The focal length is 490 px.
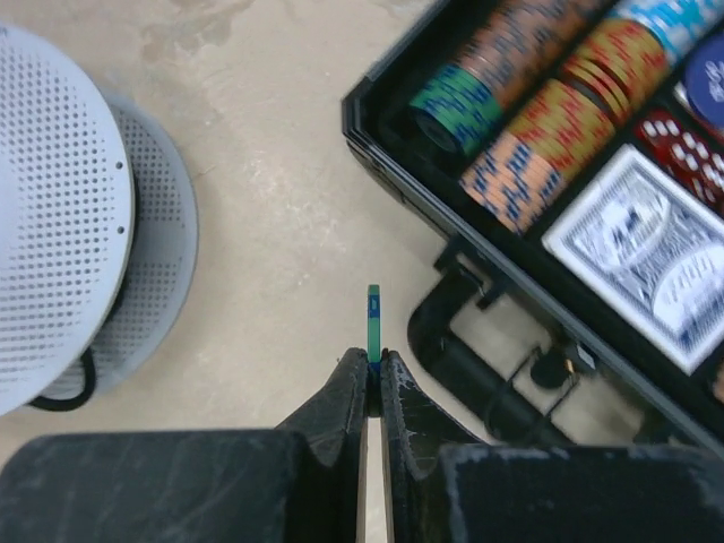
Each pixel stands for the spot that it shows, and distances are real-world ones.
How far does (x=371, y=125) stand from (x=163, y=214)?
138 mm

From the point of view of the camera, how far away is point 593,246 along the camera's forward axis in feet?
0.753

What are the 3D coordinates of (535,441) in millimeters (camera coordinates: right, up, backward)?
(83, -82, -230)

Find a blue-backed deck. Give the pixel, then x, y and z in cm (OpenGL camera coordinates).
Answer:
(657, 255), at (14.1, 0.8, -22.6)

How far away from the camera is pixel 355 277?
27.4 cm

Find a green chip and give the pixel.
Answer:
(373, 322)

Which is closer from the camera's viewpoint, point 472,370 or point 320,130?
point 472,370

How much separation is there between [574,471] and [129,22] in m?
0.361

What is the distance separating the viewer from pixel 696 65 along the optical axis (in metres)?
0.230

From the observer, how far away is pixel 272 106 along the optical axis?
0.291m

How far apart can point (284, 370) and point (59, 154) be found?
0.152 meters

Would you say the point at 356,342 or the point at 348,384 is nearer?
the point at 348,384

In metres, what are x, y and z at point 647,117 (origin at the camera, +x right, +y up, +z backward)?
(0.140, 0.076, -0.234)

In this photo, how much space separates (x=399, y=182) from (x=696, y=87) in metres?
0.151

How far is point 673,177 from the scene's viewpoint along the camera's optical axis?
0.756 feet

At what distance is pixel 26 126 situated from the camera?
23.5 cm

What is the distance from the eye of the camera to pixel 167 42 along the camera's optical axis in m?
0.304

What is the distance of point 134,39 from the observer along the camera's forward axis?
0.308 meters
